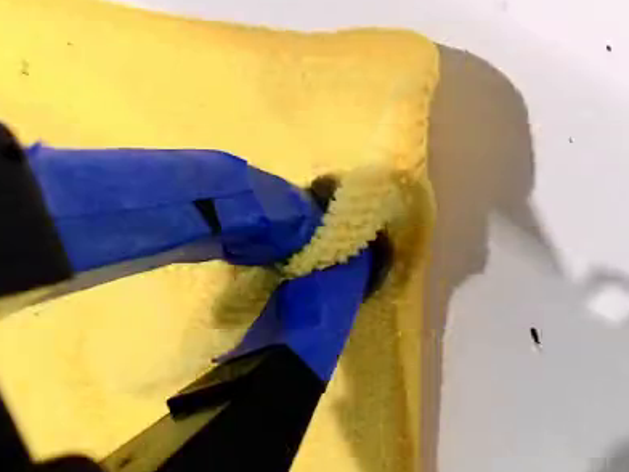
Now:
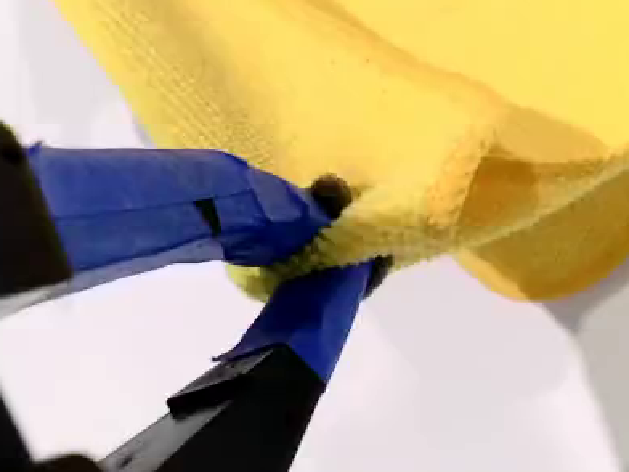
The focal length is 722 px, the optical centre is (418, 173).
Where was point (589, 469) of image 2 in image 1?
out of view
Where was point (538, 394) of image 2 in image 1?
out of view
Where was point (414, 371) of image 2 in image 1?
out of view
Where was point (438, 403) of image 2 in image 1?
out of view
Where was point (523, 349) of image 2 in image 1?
out of view
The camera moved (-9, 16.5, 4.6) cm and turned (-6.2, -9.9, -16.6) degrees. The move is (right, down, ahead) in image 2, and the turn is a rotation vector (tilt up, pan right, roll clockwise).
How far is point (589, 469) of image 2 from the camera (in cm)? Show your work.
Match in image 1: out of view, so can't triangulate
Estimated depth ≈ 18.4 cm
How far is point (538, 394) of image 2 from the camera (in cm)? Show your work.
Match in image 1: out of view, so can't triangulate
Estimated depth ≈ 19.1 cm
